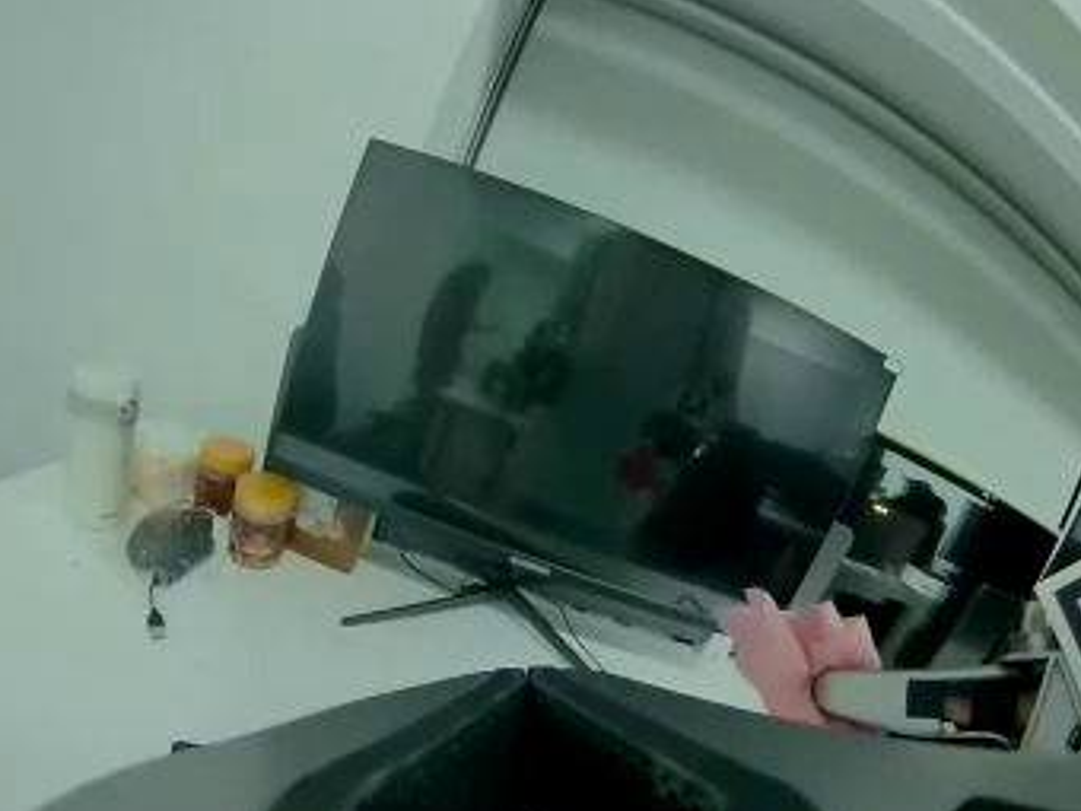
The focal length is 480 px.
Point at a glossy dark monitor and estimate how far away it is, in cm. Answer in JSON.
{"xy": [573, 415], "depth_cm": 47.1}
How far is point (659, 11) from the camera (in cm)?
69.3
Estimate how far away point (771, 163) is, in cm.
76.4
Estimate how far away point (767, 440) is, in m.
0.472
